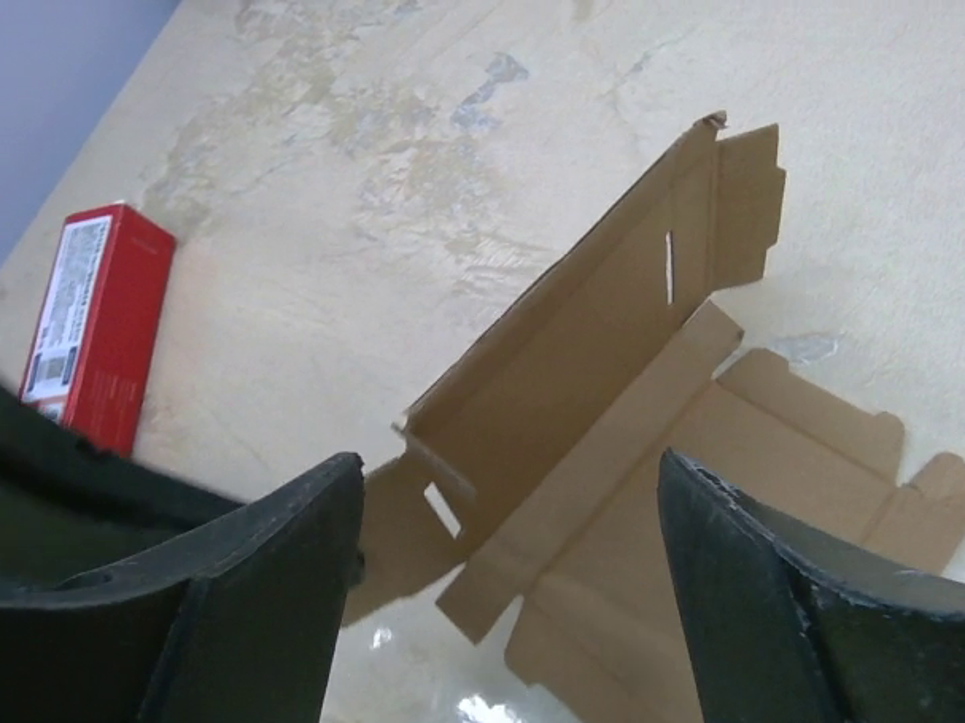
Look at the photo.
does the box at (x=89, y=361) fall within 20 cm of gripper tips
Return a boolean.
False
